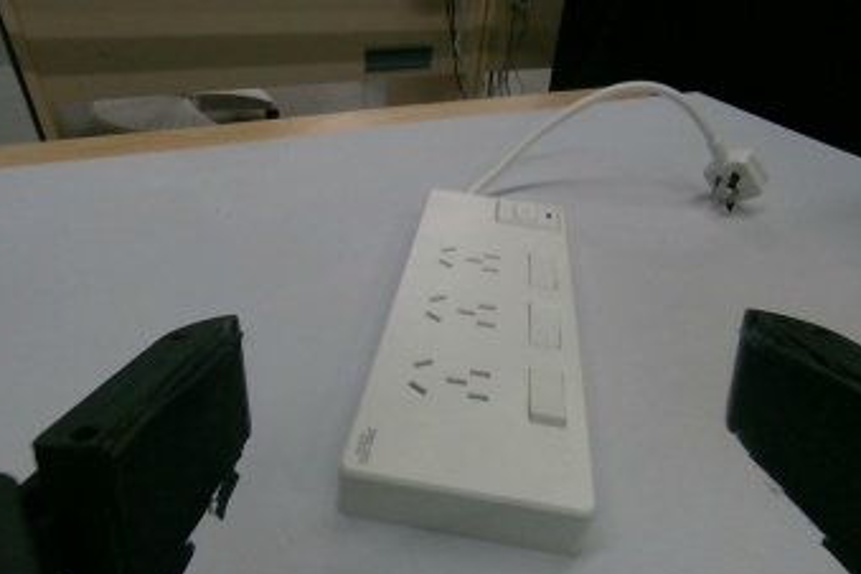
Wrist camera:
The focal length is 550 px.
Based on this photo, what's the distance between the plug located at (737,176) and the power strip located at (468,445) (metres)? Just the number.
0.328
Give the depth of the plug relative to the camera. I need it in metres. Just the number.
0.399
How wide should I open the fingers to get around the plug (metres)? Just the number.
0.041
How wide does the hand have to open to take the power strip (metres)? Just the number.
0.084
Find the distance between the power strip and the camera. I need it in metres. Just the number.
0.193
